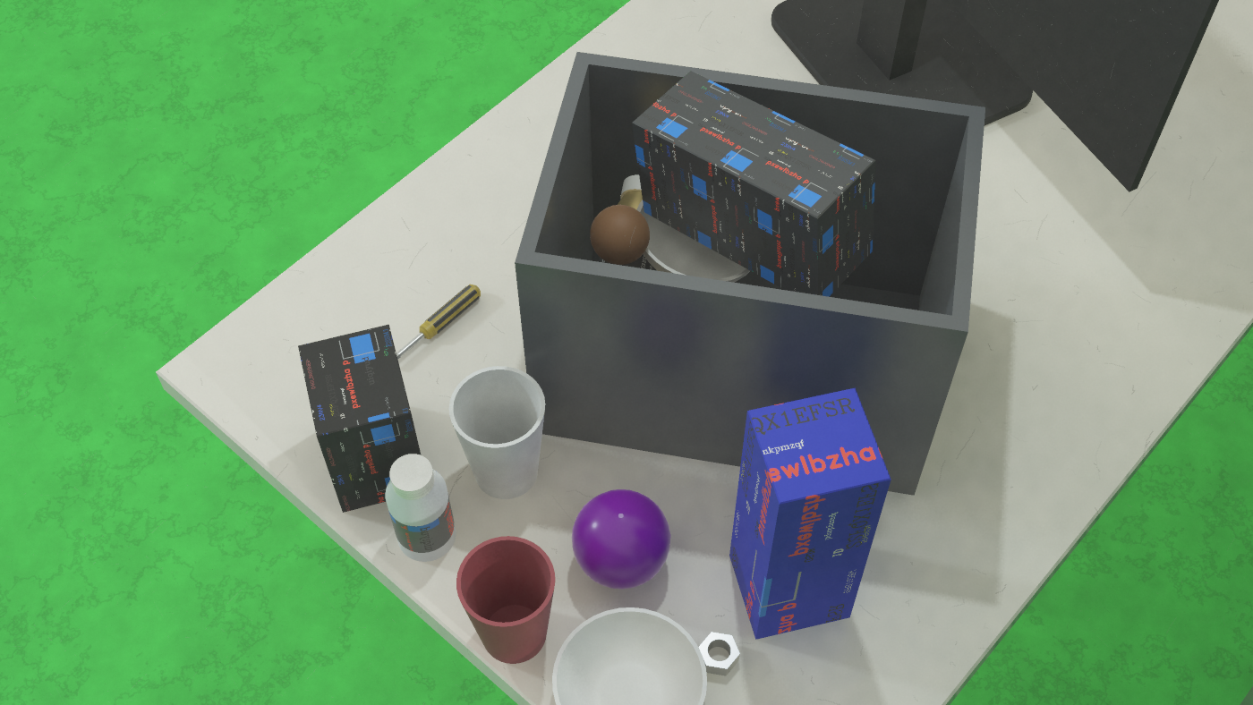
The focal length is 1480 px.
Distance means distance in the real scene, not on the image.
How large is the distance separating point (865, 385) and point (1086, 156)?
438mm

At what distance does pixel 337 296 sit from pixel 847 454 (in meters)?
0.512

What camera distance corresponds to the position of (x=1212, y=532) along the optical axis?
6.381ft

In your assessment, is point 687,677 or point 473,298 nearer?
point 687,677

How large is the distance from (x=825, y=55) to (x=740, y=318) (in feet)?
1.589

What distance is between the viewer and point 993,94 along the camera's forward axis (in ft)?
4.459

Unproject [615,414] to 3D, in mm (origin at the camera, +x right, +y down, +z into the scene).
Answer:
(-8, 47, 1124)

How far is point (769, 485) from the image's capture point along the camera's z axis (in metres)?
0.918

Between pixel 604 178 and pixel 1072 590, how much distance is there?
1021 mm

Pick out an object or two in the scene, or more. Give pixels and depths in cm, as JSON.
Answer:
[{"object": "cup", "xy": [507, 595], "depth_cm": 107.3}]

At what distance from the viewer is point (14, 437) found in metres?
2.030

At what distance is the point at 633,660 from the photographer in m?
1.059

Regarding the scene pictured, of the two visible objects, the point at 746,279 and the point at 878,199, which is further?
the point at 746,279

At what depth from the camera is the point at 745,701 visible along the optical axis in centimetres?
104.6

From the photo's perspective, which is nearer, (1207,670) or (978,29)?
(978,29)

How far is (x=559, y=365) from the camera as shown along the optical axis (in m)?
1.082

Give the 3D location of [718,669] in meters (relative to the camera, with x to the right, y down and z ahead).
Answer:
(0.065, 0.224, 1.050)

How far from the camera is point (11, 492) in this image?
1983mm
